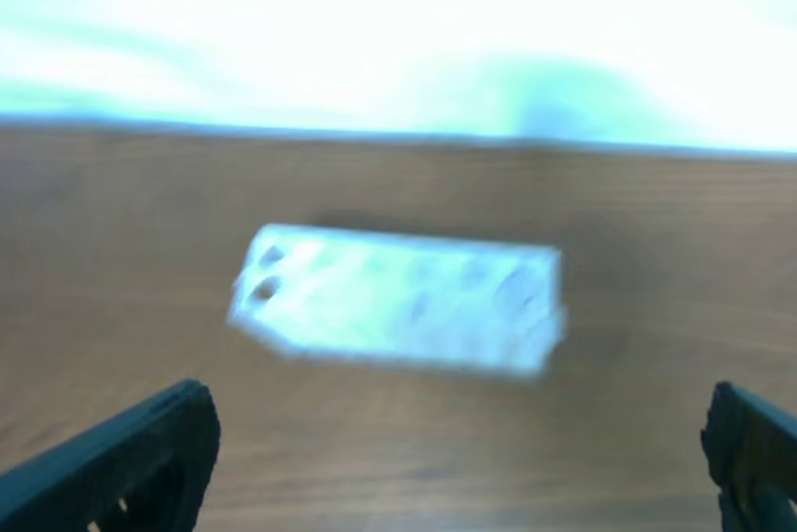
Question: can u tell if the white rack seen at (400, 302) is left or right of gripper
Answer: left

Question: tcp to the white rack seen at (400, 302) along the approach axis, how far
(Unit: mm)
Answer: 154mm

